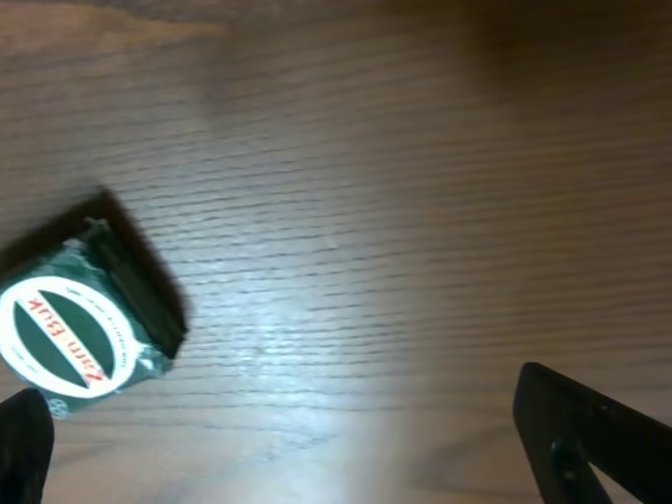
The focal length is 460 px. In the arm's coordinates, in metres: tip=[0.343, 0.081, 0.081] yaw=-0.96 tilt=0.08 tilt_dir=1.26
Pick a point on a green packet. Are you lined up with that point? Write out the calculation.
Green packet: pixel (72, 336)
Spot straight below the gripper: (281, 251)
Gap right in the image ≈ -0.079 m
Gap up in the image ≈ -0.027 m
Image right, in the arm's axes = (cos(yaw), sin(yaw)) = (cos(-0.96), sin(-0.96)) = (0.574, -0.819)
Image up, in the arm's axes = (-sin(yaw), cos(yaw)) = (0.819, 0.574)
Move = gap right × image right + gap up × image up = -0.079 × (0.574, -0.819) + (-0.027) × (0.819, 0.574) = (-0.067, 0.049) m
New position = tip + move = (0.343, 0.081) + (-0.067, 0.049) = (0.276, 0.130) m
Length of the move = √((-0.067)² + 0.049²) = 0.083 m
Lined up (within 0.02 m)? 0.083 ≥ 0.02, so no
